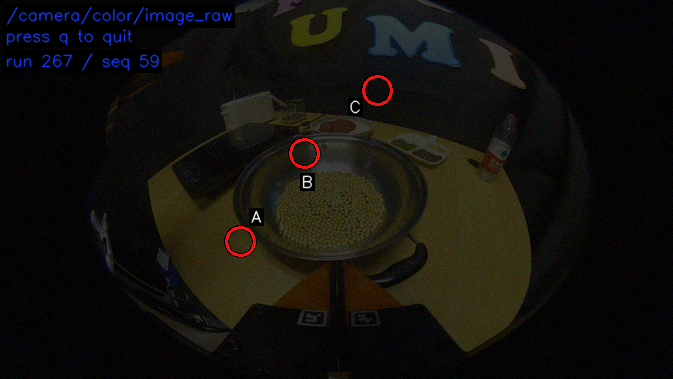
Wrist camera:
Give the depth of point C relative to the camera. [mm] ~555 millimeters
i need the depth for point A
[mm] ~224 millimeters
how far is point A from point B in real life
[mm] ~219 millimeters
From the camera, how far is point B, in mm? ~322 millimeters
